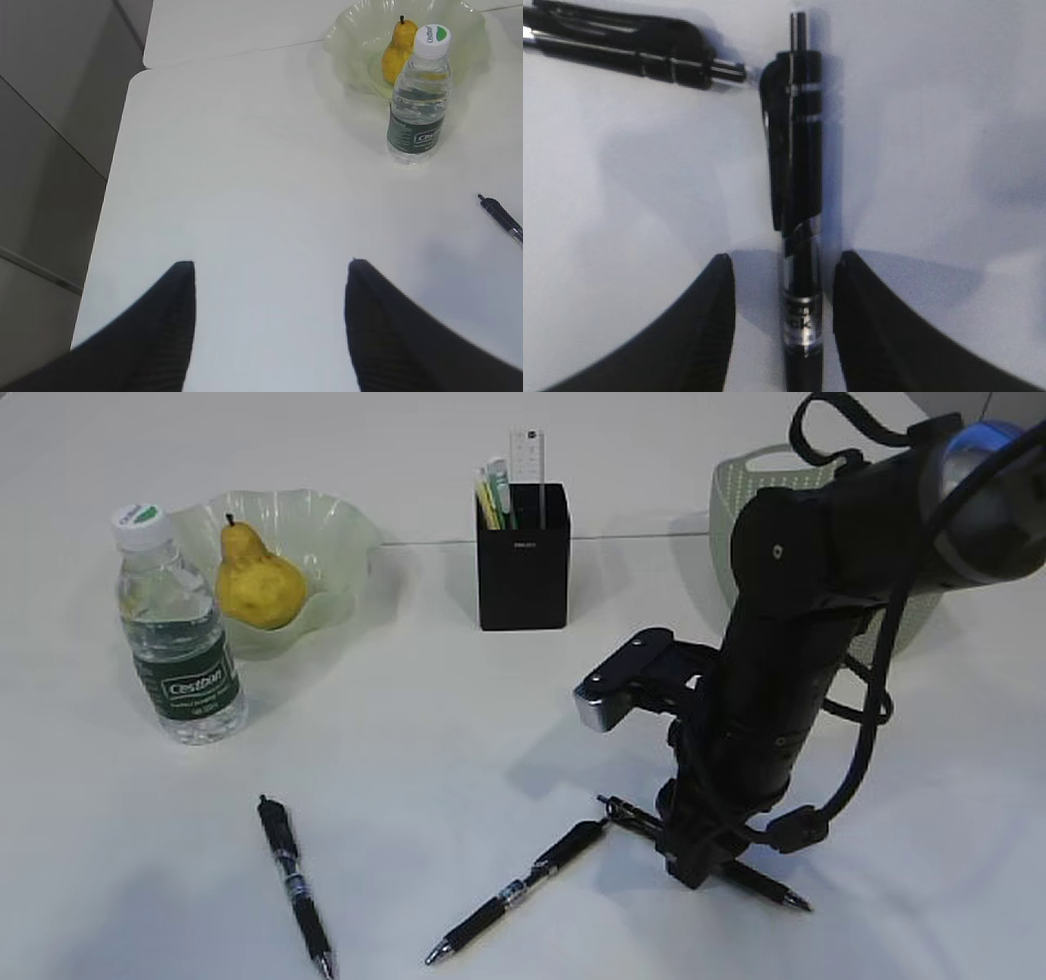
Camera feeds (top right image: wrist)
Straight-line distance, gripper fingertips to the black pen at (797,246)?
~1.2 centimeters.
